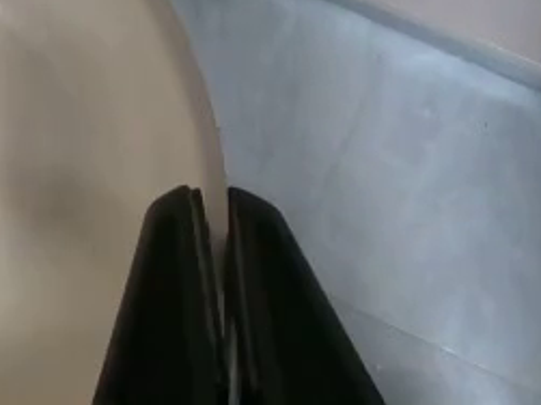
Q1. How far is the surface at [447, 263] from where the picture was taken in centimeters? Format: JSON
A1. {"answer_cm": 73.8}

Q2. How far is the surface at [438, 306] from where the picture was taken in centimeters? Format: JSON
A2. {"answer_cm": 73.4}

Q3. How far is the surface at [145, 61] from where the picture was taken in centimeters? Format: JSON
A3. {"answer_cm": 13.3}

Q4. How far is the surface at [365, 244] from where the picture was taken in centimeters? Format: JSON
A4. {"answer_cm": 73.6}

Q5. How far is the surface at [466, 302] from where the picture was taken in centimeters? Format: JSON
A5. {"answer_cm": 73.6}

